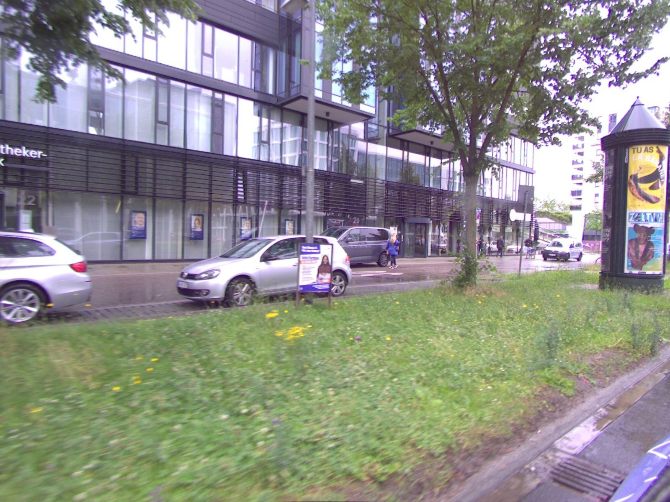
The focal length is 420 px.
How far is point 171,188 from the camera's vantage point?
18736 millimetres

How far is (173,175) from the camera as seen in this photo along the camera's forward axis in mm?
18687

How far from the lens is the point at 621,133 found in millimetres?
11695

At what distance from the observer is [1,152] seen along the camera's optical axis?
45.9ft

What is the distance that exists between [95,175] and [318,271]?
13360 mm

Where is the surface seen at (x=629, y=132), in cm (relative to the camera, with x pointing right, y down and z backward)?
(805, -312, -1150)

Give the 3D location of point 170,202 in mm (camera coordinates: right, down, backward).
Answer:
(-7530, -2125, -18863)

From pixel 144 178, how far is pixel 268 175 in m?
6.34

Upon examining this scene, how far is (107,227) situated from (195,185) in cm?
432

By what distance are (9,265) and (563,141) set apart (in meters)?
12.8

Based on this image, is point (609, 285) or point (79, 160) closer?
point (609, 285)

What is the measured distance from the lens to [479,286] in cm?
1053

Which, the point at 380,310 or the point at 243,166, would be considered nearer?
the point at 380,310

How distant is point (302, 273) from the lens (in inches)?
301

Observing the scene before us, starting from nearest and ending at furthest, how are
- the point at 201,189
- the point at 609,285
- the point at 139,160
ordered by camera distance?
the point at 609,285 → the point at 139,160 → the point at 201,189

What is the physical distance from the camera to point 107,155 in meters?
17.0

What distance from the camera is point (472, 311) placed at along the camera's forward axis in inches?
282

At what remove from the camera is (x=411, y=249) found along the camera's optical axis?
2884 cm

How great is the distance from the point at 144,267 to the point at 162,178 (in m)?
4.58

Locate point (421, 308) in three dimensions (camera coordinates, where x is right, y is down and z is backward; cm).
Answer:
(163, 106, -793)

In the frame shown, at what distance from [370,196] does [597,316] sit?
796 inches

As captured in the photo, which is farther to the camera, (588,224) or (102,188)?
(588,224)

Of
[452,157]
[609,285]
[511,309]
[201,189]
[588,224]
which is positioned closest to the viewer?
[511,309]
